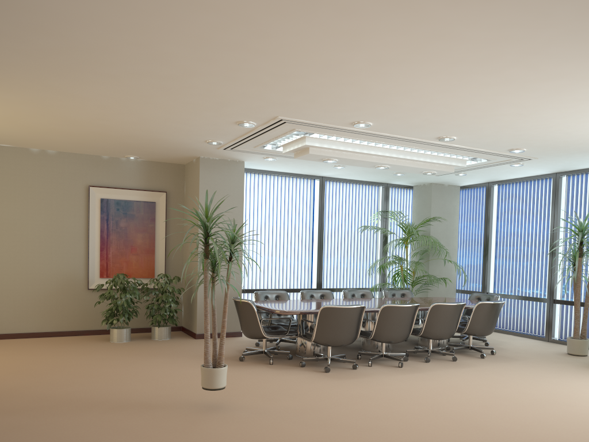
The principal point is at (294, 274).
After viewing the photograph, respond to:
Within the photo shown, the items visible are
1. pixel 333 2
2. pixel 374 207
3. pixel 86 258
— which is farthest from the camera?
pixel 374 207

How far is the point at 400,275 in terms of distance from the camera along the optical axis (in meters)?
10.7

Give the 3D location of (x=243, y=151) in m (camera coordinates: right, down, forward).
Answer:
(-0.79, -1.90, 7.79)

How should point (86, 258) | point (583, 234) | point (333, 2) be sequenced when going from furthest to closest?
1. point (86, 258)
2. point (583, 234)
3. point (333, 2)

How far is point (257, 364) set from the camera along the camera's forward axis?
6.72 meters

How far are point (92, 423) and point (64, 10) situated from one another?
3.16 metres

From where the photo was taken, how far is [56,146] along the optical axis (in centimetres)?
787

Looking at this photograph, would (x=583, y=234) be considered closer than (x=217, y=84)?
No

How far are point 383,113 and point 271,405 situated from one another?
333 centimetres

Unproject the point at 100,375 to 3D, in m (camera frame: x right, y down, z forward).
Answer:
(-2.26, 1.17, 5.92)

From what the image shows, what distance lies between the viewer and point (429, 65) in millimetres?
4141

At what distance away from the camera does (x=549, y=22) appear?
3.32m

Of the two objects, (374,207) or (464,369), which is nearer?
(464,369)

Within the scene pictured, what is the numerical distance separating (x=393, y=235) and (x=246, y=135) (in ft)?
17.9

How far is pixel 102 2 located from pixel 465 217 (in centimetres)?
942

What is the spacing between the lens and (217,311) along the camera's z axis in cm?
866

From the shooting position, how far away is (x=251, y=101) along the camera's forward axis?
5.23 m

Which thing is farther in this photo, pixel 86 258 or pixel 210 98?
pixel 86 258

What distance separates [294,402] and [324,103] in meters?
3.07

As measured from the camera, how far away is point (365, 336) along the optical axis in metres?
6.87

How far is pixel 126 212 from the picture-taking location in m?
8.76

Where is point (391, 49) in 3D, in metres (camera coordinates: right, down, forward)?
(0.74, -1.70, 3.84)

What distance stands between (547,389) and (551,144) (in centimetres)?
330
